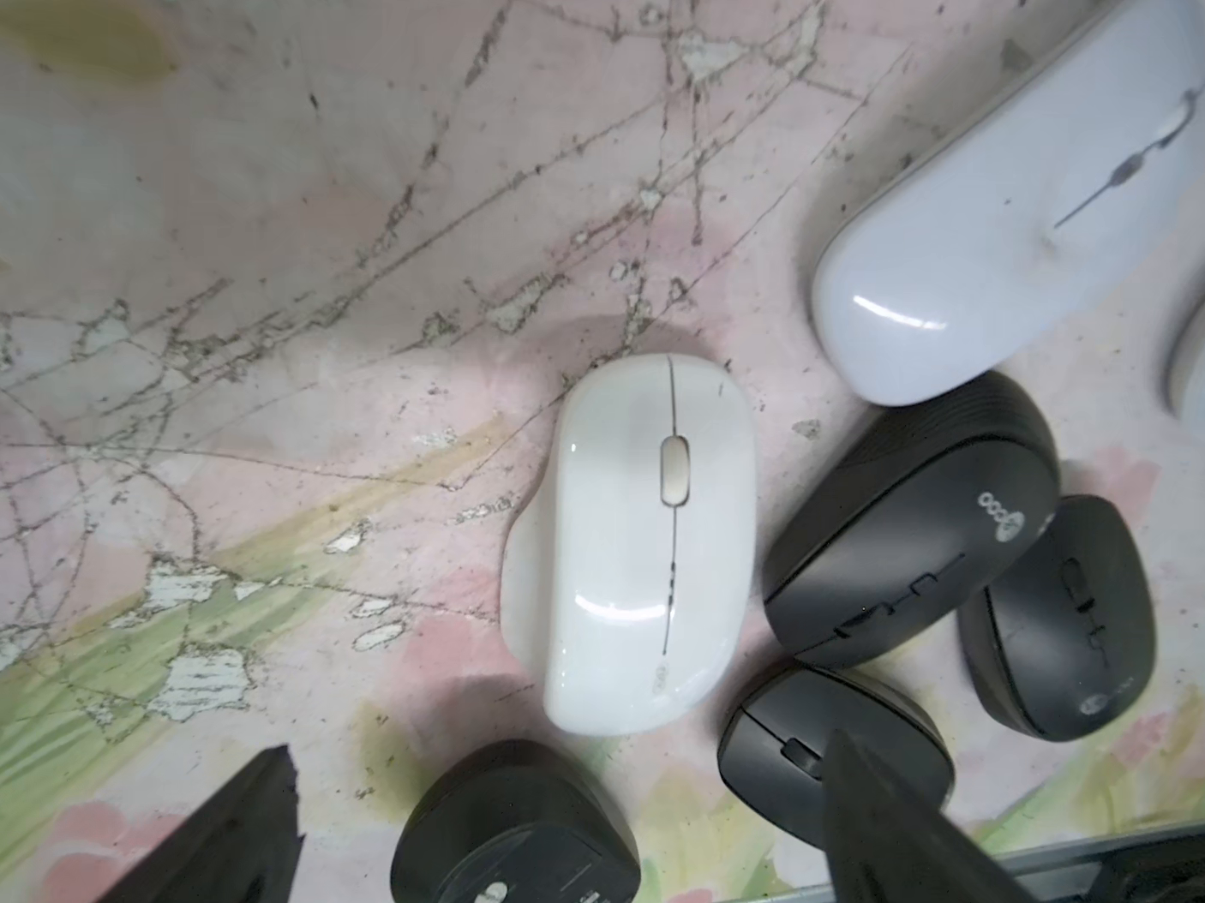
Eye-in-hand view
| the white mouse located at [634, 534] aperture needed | 66 mm |
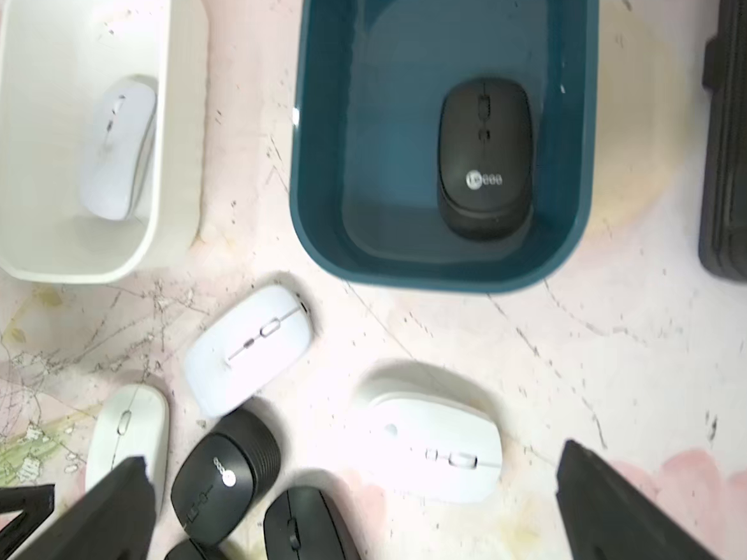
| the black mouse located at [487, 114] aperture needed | 56 mm |
